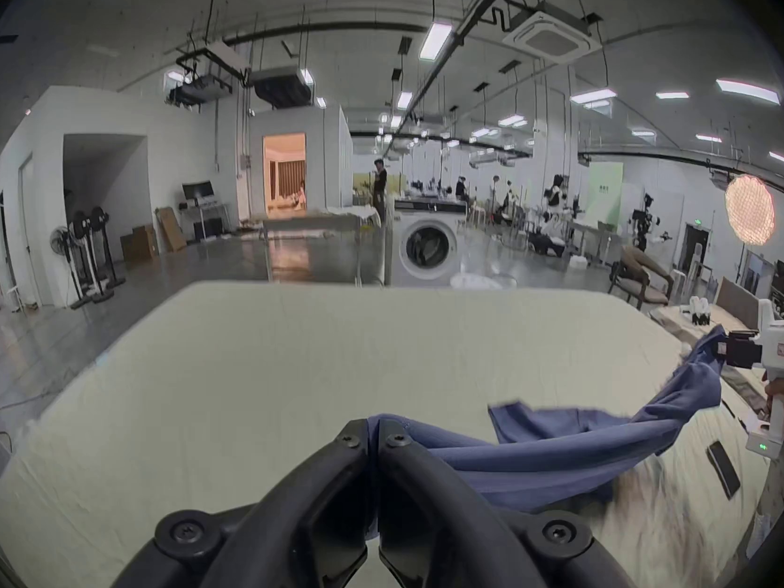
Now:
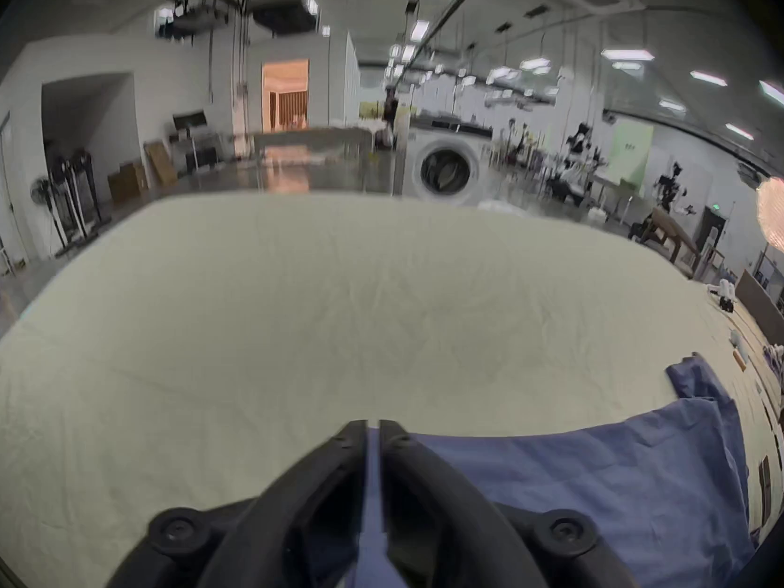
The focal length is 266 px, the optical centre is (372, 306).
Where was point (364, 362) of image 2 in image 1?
[357, 387]
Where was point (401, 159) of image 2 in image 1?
[389, 238]
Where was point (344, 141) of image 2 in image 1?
[341, 226]
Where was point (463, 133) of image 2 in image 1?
[440, 212]
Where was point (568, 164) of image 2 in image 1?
[547, 217]
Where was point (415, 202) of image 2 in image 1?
[399, 290]
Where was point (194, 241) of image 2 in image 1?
[246, 321]
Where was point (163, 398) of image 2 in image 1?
[257, 406]
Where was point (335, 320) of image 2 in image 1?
[343, 369]
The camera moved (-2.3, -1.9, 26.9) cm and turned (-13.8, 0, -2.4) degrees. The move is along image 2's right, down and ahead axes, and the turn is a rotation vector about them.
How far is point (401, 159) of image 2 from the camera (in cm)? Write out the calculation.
Match in image 1: (389, 238)
Lens distortion: too large to triangulate
Depth by eye ≈ 164.2 cm
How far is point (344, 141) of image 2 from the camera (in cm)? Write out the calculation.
Match in image 1: (341, 226)
Lens distortion: too large to triangulate
Depth by eye ≈ 141.9 cm
